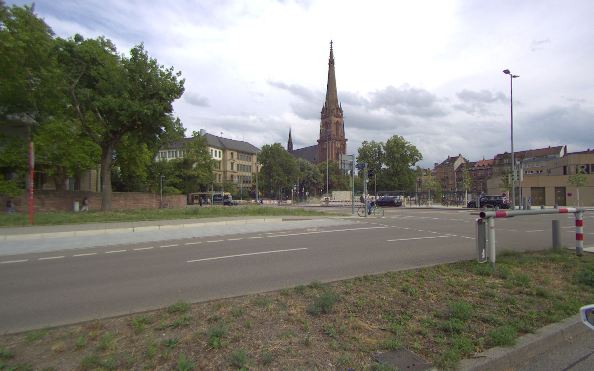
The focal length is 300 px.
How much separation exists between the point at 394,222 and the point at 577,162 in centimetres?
4854

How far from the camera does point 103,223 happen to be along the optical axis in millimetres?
14035

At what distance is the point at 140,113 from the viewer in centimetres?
1744

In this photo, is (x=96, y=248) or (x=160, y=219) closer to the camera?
(x=96, y=248)

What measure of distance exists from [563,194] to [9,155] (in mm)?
68821

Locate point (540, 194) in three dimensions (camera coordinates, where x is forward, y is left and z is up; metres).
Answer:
(47.41, -37.52, -1.05)

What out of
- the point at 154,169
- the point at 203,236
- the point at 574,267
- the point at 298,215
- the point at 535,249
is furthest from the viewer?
the point at 154,169

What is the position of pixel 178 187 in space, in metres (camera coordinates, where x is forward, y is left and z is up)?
(55.99, 22.24, 0.10)

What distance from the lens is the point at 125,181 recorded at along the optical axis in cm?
7244

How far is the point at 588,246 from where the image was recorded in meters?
8.31

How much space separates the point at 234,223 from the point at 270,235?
4810mm

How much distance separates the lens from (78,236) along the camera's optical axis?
37.9 ft

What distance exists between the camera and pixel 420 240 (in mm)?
9172

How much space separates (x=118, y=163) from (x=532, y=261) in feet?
127

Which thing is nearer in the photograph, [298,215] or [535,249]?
[535,249]

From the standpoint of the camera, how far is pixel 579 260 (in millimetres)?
6570

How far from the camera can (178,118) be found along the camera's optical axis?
59.2 meters

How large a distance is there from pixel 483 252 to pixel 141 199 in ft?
141

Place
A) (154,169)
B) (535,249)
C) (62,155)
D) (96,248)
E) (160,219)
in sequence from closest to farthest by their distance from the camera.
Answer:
1. (535,249)
2. (96,248)
3. (160,219)
4. (62,155)
5. (154,169)

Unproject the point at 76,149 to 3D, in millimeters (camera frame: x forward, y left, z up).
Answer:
(28778, 20999, 3442)

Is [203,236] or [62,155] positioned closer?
[203,236]

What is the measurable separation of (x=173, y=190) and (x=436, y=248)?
154 feet

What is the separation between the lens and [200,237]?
1054 centimetres
